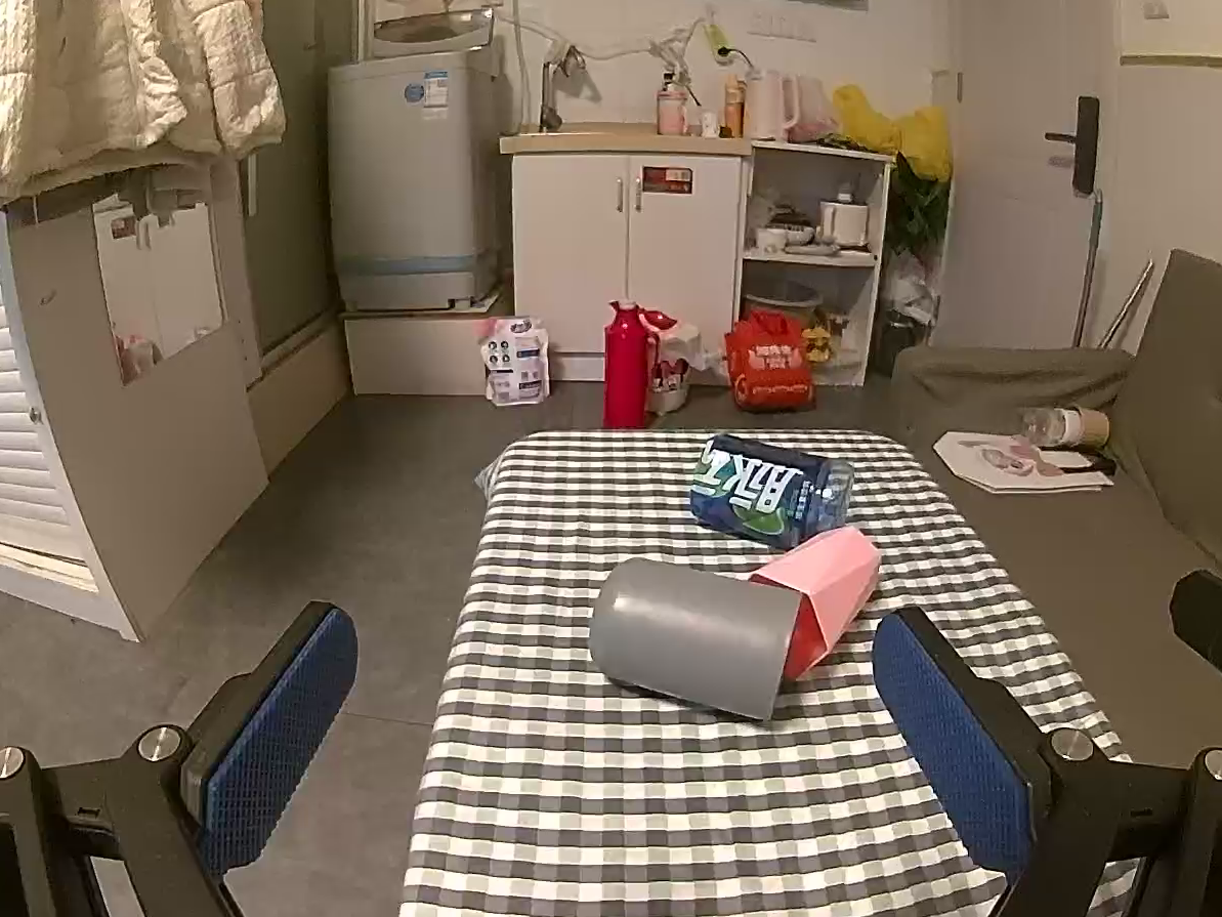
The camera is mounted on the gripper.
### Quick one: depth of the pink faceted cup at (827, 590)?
Its depth is about 33.1 cm.

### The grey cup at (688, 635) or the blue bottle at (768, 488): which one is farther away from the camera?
Probably the blue bottle.

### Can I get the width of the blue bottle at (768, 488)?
The blue bottle at (768, 488): about 7.1 cm.

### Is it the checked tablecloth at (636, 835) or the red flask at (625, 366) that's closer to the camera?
The checked tablecloth is closer.

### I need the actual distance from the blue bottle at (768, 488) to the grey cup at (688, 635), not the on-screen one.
16.7 cm or so.

